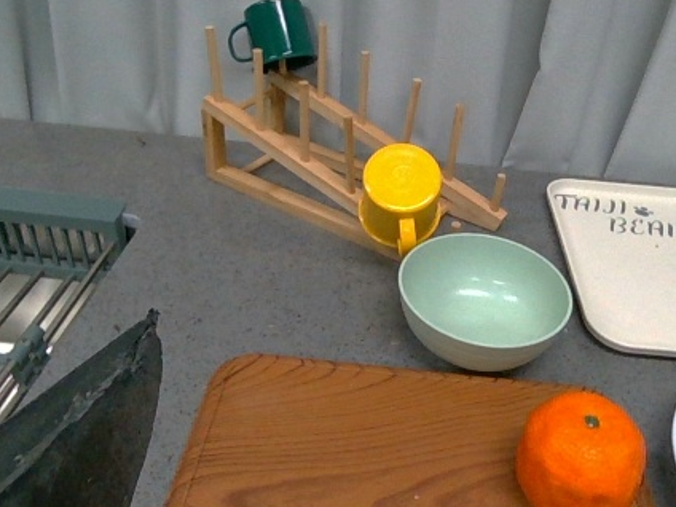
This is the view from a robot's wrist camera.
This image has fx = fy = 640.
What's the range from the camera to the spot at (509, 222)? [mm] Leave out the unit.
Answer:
692
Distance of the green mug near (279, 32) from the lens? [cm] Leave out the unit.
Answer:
69.7
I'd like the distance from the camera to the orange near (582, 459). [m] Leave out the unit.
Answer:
0.357
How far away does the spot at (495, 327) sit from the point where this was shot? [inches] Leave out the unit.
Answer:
21.4
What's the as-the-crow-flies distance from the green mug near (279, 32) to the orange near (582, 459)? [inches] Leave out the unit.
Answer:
21.1
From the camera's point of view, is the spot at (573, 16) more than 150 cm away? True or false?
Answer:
False.
